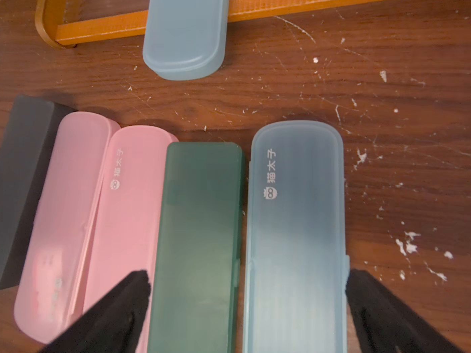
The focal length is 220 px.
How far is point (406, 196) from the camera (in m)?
0.176
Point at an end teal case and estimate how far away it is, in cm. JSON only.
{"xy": [296, 256], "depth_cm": 17.1}
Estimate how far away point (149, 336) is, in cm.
18.5
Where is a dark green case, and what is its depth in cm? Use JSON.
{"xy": [200, 225], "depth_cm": 19.0}
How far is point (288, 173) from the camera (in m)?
0.183
